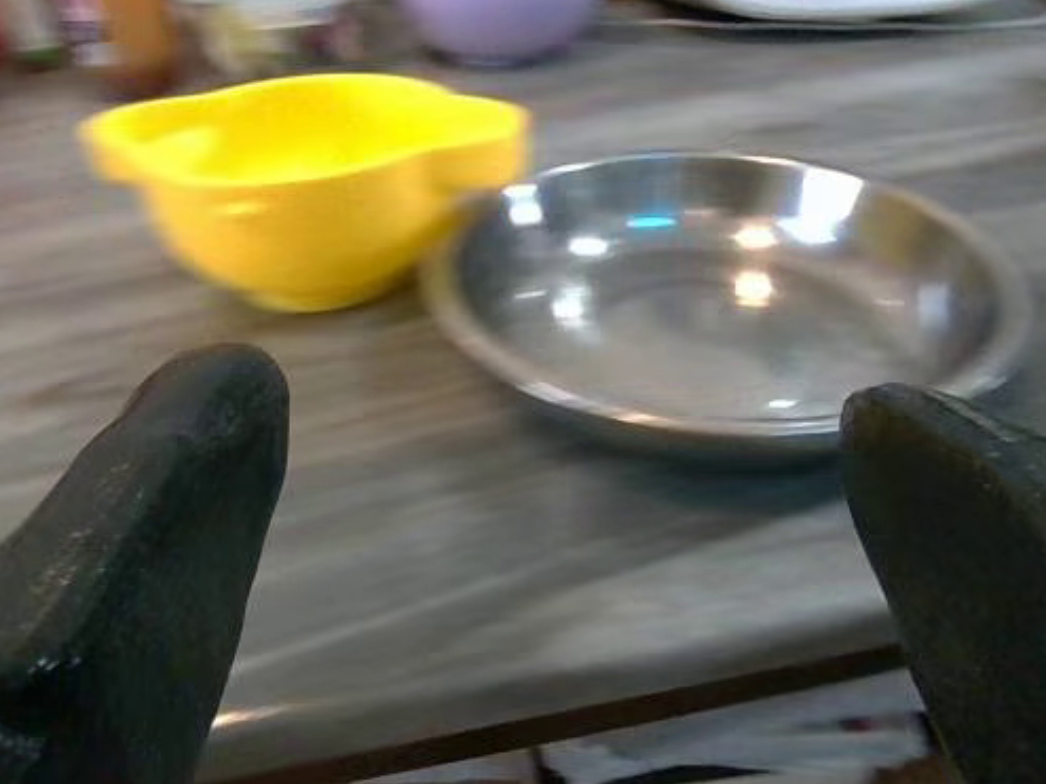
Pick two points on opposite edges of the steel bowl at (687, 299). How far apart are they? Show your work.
True size: about 15.6 cm
Opposite edges: (429, 261), (1020, 349)
Apparent size = sqrt((1020 - 429)^2 + (349 - 261)^2) = 598 px
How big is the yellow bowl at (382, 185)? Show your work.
True size: about 11.7 cm
Opposite edges: (148, 210), (520, 171)
Apparent size = sqrt((520 - 148)^2 + (210 - 171)^2) = 374 px
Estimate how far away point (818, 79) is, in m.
0.478
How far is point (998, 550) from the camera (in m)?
0.072
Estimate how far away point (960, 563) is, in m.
0.077
